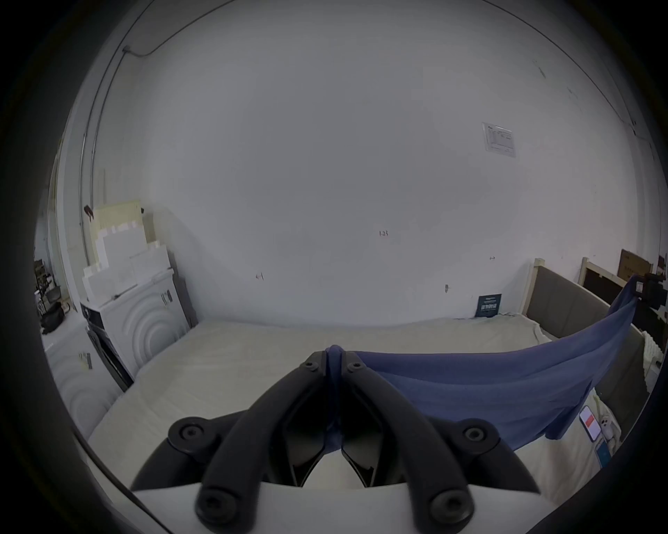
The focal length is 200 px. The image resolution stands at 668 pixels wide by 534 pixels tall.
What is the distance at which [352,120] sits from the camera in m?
0.722

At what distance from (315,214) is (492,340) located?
3.372ft

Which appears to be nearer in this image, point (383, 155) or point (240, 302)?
point (383, 155)

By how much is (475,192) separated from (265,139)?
1047 millimetres

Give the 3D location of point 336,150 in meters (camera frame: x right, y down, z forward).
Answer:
(0.010, -0.521, 0.777)

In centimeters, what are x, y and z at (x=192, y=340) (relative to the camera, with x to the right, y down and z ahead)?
(-74.2, 38.2, 81.5)

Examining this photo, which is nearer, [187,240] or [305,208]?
[305,208]

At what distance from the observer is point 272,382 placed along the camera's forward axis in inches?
24.61

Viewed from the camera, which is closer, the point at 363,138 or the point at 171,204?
the point at 363,138

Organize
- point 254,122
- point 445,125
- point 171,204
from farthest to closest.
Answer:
point 171,204 → point 254,122 → point 445,125

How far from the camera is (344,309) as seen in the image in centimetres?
100.7

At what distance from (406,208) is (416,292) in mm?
417

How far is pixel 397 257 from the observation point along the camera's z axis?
89.5cm

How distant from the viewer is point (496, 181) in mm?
708

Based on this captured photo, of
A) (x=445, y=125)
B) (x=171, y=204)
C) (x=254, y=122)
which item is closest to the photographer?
(x=445, y=125)

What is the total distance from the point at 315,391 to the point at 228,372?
2.647 feet

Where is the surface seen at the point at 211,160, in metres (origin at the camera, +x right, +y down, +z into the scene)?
(-0.677, -0.587, 0.839)

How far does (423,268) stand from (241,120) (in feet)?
3.920

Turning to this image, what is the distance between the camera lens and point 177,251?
1044 mm

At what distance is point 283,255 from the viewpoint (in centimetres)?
95.9

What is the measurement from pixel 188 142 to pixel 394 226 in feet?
4.201

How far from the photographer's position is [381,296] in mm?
964

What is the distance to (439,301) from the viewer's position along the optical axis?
0.936 metres
